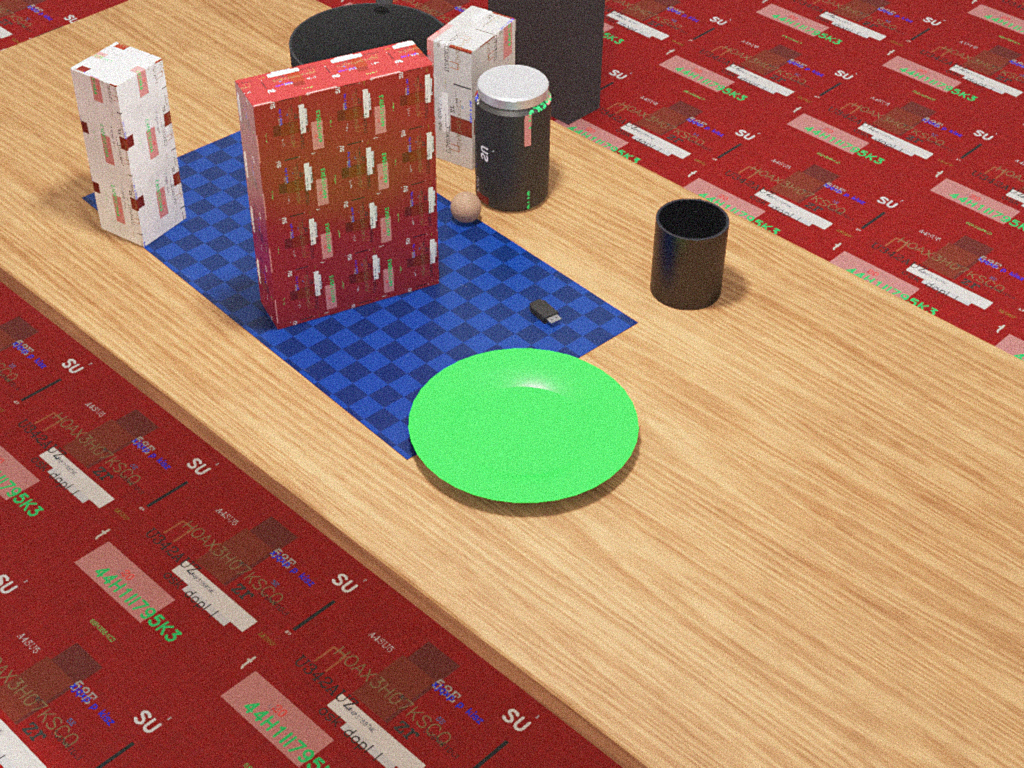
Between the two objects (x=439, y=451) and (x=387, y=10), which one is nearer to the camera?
(x=439, y=451)

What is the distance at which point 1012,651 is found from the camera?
136.5cm

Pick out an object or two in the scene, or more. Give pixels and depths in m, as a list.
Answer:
- ball (465, 207): 1.822 m
- box (461, 73): 1.856 m

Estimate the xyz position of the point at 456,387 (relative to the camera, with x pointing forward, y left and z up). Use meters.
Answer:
(1.606, 0.057, -0.004)

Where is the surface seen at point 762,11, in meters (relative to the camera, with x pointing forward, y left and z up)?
(3.594, -0.573, 0.852)

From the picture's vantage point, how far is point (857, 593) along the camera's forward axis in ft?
4.640

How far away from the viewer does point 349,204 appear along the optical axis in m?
1.634

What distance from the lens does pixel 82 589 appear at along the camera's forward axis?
224.2 cm

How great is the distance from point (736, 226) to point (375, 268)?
0.442 meters

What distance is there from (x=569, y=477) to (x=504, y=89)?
1.673 feet

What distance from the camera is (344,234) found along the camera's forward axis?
1655 millimetres

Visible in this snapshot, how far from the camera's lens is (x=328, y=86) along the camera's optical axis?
1541 mm

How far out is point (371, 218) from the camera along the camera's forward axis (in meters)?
1.659

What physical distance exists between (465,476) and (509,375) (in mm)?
160

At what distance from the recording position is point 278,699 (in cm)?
209.8

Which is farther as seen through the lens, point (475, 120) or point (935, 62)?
point (935, 62)

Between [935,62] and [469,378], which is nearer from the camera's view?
[469,378]

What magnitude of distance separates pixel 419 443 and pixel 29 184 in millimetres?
684
